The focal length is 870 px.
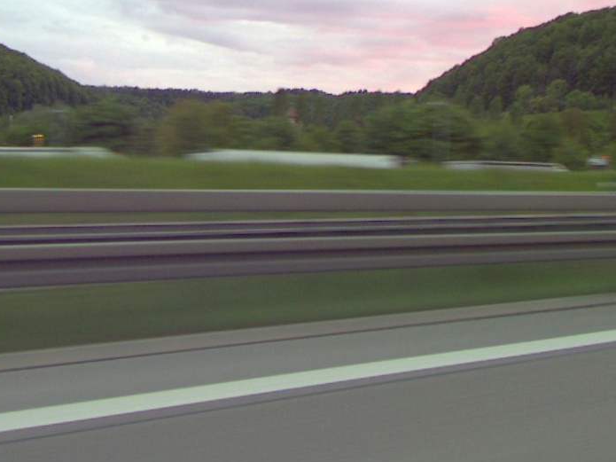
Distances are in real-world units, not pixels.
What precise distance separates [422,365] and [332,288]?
233cm

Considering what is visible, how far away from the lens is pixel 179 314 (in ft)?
25.1

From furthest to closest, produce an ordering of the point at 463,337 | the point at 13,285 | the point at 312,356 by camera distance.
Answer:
the point at 463,337
the point at 312,356
the point at 13,285

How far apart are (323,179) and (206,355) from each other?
3177 centimetres

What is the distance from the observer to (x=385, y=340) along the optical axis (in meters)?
8.24

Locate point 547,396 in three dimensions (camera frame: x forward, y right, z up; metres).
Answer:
(6.55, 1.60, -1.08)

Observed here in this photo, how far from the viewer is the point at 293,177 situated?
37.4 metres

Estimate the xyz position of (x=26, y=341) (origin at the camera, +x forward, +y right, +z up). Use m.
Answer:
(6.62, -2.20, -0.84)

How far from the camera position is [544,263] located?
34.3 feet

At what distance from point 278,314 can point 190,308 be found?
2.92 feet

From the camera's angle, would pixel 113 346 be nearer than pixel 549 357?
Yes

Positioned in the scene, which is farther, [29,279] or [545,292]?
[545,292]

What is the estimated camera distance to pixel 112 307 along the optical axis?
7214mm

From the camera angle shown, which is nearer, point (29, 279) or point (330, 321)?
point (29, 279)

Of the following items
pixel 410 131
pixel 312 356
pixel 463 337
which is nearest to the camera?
pixel 312 356

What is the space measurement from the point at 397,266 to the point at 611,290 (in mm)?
3535

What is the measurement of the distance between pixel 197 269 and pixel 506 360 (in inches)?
103

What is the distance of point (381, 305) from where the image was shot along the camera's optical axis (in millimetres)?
8955

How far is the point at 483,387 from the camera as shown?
6.69 meters

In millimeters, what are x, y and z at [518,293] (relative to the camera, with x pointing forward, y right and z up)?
(10495, 2293, -646)

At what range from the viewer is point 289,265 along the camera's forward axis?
321 inches

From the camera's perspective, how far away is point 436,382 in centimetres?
675

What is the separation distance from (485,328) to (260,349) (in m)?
2.75
